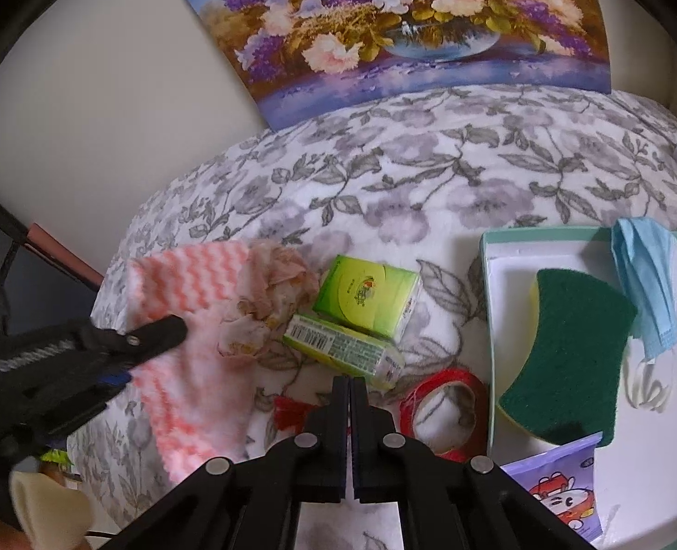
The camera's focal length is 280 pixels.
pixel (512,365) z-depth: 14.1 centimeters.
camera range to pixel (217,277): 16.0 centimeters.
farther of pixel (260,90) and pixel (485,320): Pixel (260,90).
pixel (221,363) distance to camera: 15.1 centimeters.
